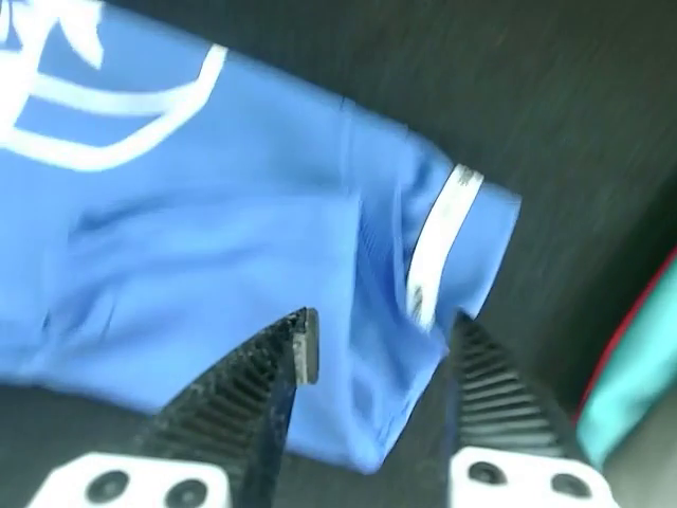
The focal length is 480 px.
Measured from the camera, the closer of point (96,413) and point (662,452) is point (662,452).
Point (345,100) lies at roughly 7.4 in from the camera.
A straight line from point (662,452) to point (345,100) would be 6.9 in long.
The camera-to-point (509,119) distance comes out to 7.6 in.
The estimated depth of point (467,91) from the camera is 7.4 in.
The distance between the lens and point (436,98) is 7.4 in.
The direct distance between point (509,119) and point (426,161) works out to 1.5 in.
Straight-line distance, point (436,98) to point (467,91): 0.5 in.
